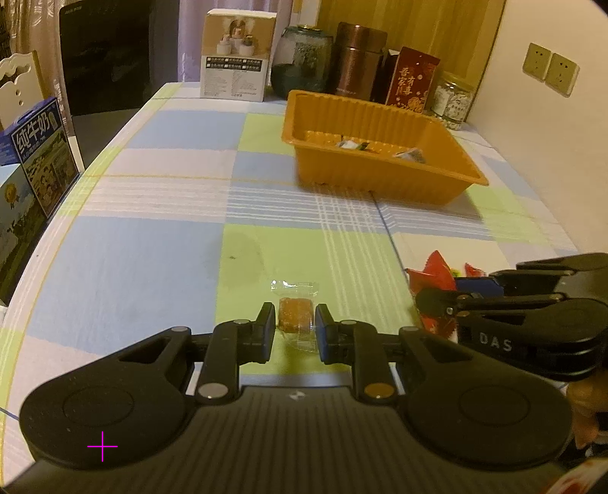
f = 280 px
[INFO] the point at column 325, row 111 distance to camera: 44.1 centimeters
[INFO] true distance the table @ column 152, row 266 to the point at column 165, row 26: 79.4 centimeters
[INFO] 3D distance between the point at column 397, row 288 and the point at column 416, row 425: 22.1 centimeters
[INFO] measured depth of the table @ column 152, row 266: 22.7 centimeters
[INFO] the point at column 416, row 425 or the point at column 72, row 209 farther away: The point at column 72, row 209
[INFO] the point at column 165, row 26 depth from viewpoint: 59.0 centimeters
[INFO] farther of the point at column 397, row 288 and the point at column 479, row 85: The point at column 479, row 85
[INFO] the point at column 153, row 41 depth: 54.4 centimeters
